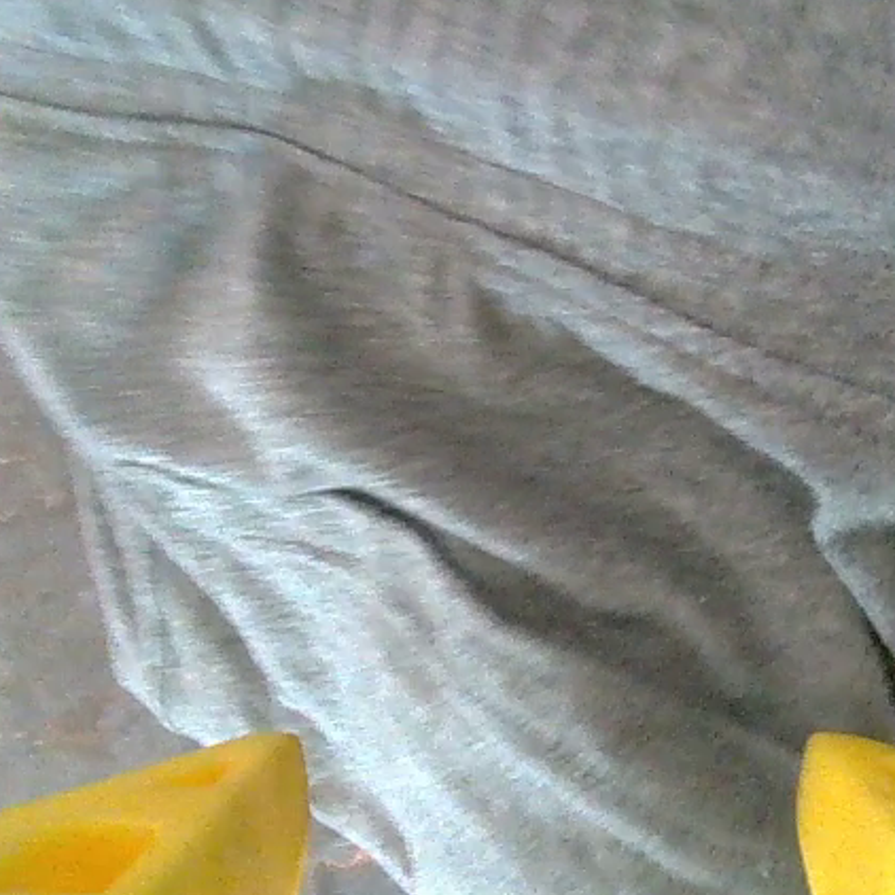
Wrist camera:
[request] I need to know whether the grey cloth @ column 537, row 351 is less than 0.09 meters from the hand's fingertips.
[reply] yes
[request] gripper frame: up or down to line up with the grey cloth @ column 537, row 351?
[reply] up
